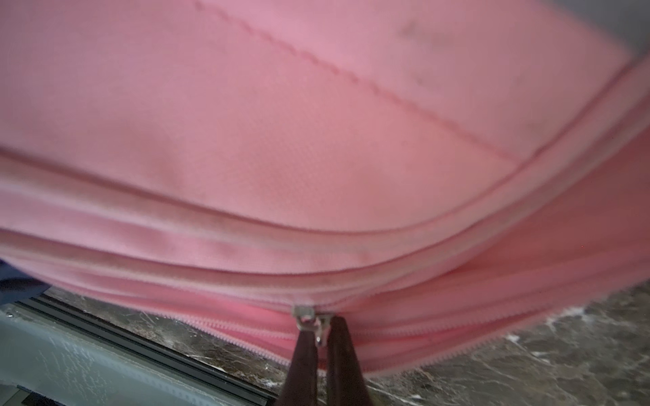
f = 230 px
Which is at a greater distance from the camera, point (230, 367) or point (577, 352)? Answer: Point (230, 367)
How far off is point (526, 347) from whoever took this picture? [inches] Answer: ~6.2 inches
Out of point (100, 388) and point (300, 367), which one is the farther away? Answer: Point (100, 388)
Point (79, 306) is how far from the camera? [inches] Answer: ~11.1 inches
